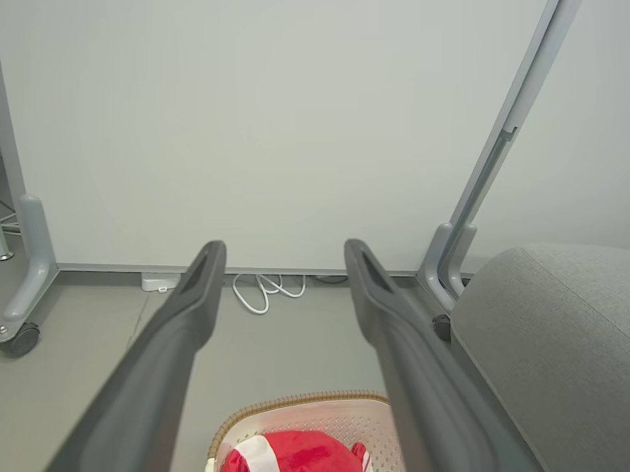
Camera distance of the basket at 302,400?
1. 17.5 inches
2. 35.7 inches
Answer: 1. 17.5 inches
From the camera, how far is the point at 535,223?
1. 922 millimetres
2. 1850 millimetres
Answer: 1. 922 millimetres
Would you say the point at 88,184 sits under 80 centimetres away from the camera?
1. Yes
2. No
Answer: 1. Yes
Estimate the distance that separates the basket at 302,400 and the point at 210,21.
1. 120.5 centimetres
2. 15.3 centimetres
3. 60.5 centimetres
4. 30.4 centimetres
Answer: 3. 60.5 centimetres
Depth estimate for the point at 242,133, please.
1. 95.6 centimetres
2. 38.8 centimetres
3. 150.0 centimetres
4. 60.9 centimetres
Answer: 4. 60.9 centimetres
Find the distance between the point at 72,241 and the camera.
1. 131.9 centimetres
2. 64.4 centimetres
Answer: 2. 64.4 centimetres
